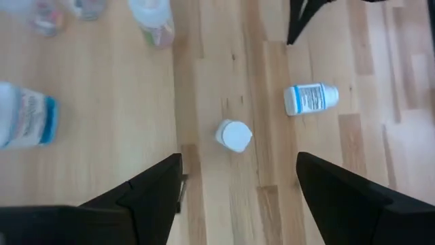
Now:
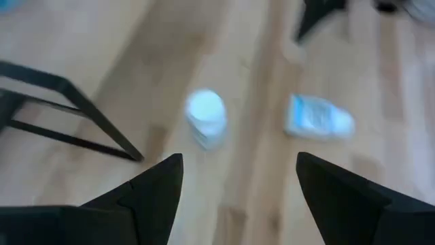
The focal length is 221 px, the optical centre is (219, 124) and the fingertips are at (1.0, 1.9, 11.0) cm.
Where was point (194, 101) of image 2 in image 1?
[225, 130]
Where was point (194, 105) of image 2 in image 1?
[225, 133]
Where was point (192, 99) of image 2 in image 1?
[223, 130]
